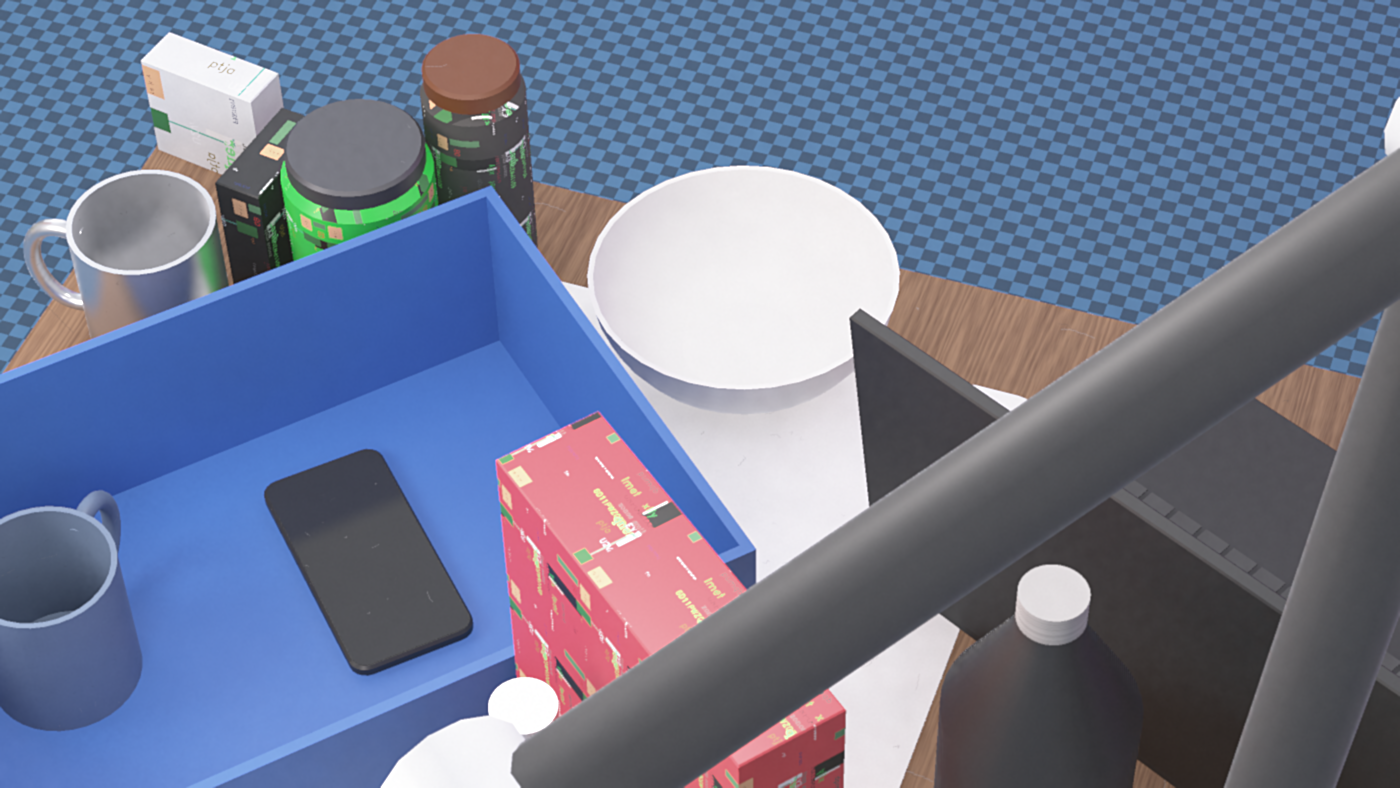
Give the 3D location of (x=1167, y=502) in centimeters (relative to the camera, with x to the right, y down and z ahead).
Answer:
(25.7, 6.0, 170.4)

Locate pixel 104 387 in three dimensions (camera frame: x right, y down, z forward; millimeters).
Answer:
(-321, -4, 1670)

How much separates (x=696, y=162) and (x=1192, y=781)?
1312 millimetres

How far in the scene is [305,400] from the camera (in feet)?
5.76

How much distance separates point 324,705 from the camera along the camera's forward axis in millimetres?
1631

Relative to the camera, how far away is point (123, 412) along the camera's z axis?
5.545ft

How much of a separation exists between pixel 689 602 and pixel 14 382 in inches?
18.95

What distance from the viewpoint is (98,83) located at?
2874mm

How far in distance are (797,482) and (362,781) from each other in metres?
0.34

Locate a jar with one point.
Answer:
[479,123]

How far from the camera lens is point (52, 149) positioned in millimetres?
2815

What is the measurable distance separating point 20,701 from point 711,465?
402 millimetres

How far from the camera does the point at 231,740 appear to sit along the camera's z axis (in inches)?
63.64

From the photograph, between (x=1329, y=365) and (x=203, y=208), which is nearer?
(x=203, y=208)

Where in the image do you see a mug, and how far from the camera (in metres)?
(134, 240), 1.800 metres

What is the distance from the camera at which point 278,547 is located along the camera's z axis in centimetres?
170.3

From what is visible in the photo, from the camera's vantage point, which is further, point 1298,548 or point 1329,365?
point 1329,365

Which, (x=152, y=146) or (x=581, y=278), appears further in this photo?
(x=152, y=146)

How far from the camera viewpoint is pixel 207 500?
5.666 feet
